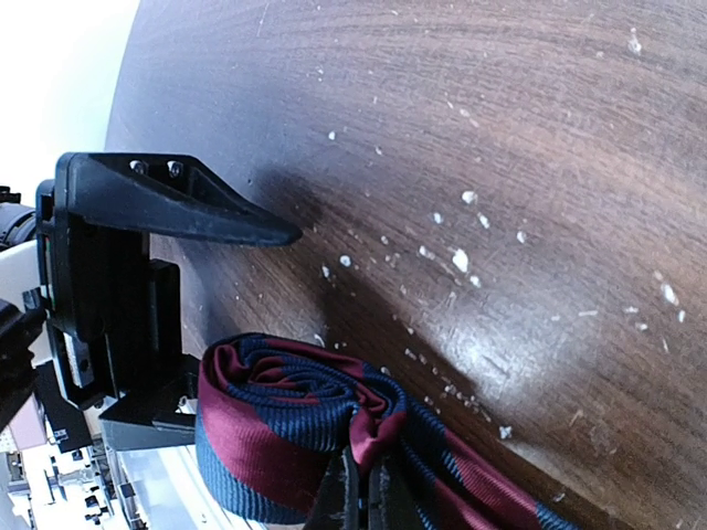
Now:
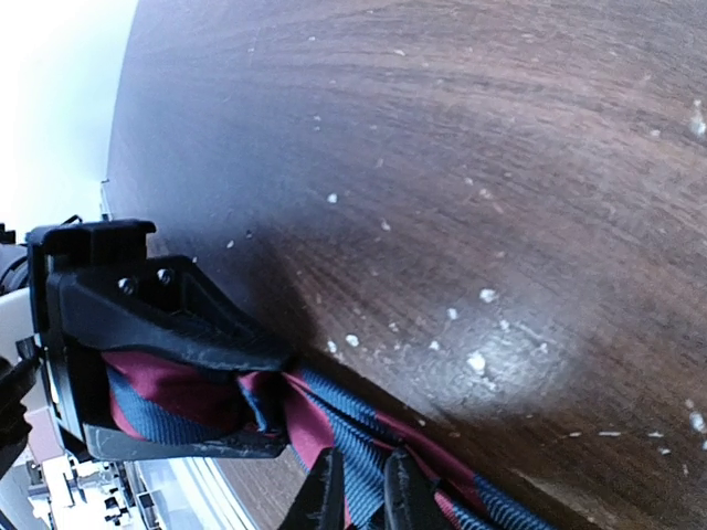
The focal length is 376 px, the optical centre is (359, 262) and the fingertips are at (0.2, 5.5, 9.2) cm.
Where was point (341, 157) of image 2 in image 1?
[341, 100]
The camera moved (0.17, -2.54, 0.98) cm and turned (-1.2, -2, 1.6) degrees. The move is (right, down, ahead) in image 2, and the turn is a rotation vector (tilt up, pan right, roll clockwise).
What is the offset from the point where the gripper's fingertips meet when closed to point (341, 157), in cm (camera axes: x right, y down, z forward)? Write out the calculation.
Same point in image 1: (341, 100)
Lens distortion: too large to triangulate
Estimated depth ≈ 10.5 cm
Right of the camera = (x − centre x) × depth ÷ focal length = (341 − 359) × 10.5 ÷ 376 = -0.5 cm
Down from the camera = (y − centre y) × depth ÷ focal length = (157 − 262) × 10.5 ÷ 376 = -2.9 cm
From the fingertips = (right, down, depth) − fingertips = (-0.5, -2.9, 10.5) − (0.2, 5.5, 9.2) = (-0.7, -8.4, 1.3) cm
Would closing now pinch that exact spot? no
